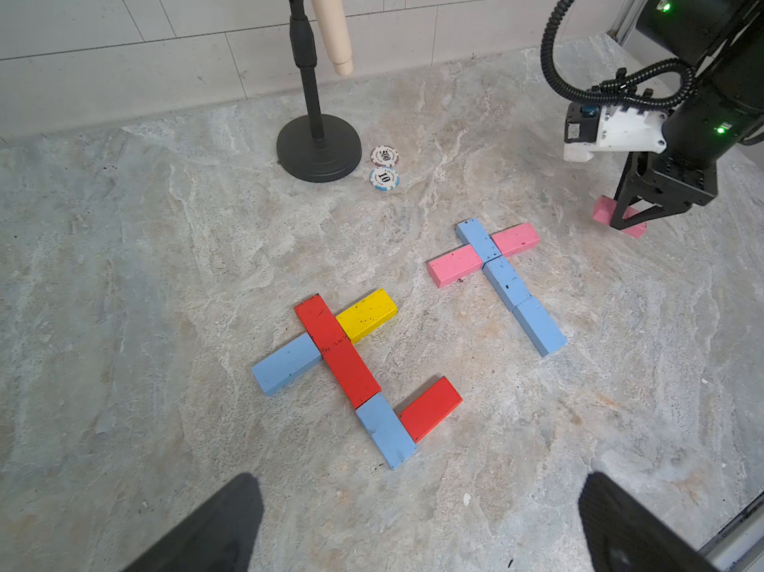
Please say distance from gripper finger tip until the building blocks @ (338, 353). Use m. Answer: 0.253
Required end-effector translation to the poker chips @ (384, 179)? Use m. Count right and up and forward as positive. Answer: (-0.051, +0.010, +0.412)
